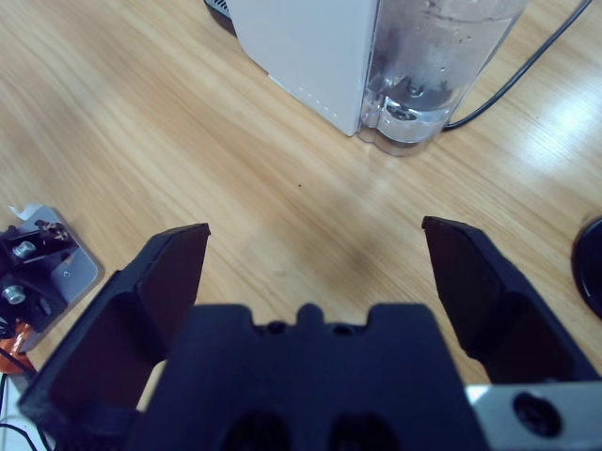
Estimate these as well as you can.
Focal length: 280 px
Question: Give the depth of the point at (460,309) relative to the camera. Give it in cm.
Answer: Roughly 9.0 centimeters

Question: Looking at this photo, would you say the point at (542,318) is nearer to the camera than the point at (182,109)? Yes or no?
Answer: Yes

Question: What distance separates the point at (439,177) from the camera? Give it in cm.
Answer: Roughly 27.8 centimeters

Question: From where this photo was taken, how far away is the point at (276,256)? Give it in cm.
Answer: Roughly 26.9 centimeters

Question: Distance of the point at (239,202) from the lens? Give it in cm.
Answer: Roughly 28.5 centimeters

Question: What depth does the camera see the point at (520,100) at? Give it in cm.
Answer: Roughly 29.3 centimeters

